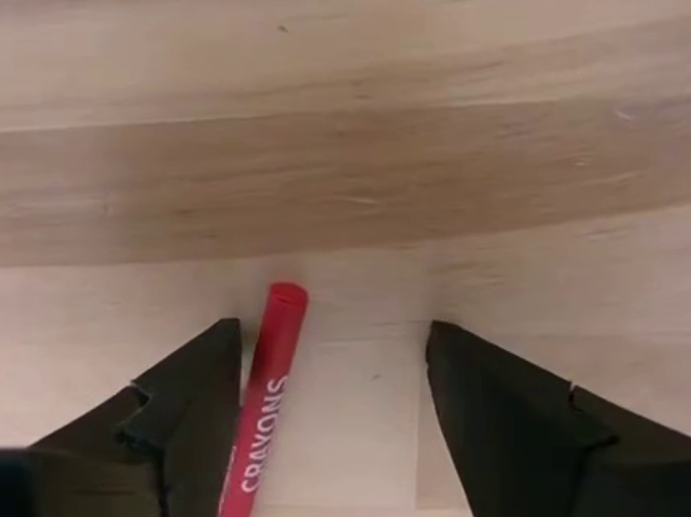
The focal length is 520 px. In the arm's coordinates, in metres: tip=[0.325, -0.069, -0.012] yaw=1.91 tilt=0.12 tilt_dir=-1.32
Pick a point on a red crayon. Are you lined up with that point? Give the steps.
Red crayon: pixel (261, 416)
Where the gripper would land: (342, 339)
Error right in the image ≈ -0.016 m
Error up in the image ≈ -0.015 m
Image right, in the arm's axes = (cos(yaw), sin(yaw)) = (cos(1.91), sin(1.91)) = (-0.333, 0.943)
Image up, in the arm's axes = (-sin(yaw), cos(yaw)) = (-0.943, -0.333)
Move = error right × image right + error up × image up = -0.016 × (-0.333, 0.943) + (-0.015) × (-0.943, -0.333) = (0.019, -0.010) m
New position = tip + move = (0.325, -0.069) + (0.019, -0.010) = (0.344, -0.079) m
Distance to move = √(0.019² + (-0.010)²) = 0.021 m
Lined up (within 0.02 m)? 0.021 ≥ 0.02, so no
